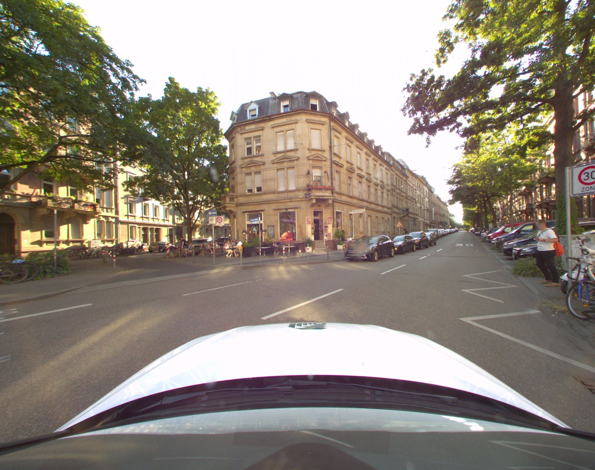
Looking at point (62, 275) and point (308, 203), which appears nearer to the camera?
point (62, 275)

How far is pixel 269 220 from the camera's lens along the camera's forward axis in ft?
71.0

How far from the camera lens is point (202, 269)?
12.7 m

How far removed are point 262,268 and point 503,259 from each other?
12.8 metres

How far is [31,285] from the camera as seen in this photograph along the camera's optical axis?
28.4ft

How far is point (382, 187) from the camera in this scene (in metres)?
33.5

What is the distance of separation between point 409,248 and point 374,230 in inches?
497

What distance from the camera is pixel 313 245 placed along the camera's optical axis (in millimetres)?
20395

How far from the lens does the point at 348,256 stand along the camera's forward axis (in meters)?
13.3

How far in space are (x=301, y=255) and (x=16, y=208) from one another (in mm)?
22995

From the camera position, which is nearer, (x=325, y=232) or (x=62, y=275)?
(x=62, y=275)

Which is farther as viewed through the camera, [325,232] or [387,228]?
[387,228]

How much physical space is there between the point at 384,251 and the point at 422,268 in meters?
4.32

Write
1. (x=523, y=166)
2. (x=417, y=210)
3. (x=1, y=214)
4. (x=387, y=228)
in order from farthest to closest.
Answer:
(x=417, y=210) → (x=387, y=228) → (x=1, y=214) → (x=523, y=166)

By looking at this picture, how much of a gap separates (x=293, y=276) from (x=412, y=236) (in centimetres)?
1427

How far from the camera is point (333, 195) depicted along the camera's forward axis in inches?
852

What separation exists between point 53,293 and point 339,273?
962 cm

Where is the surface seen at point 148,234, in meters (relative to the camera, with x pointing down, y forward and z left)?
(-0.12, 34.25, 21.72)

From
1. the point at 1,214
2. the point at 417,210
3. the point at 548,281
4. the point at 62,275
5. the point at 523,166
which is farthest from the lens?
the point at 417,210

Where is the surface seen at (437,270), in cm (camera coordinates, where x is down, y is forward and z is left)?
(141, 894, -557)

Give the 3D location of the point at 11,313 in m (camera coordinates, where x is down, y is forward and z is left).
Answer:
(1.84, 5.67, 6.80)

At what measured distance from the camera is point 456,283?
6762 mm

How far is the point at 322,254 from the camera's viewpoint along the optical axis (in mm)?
17121
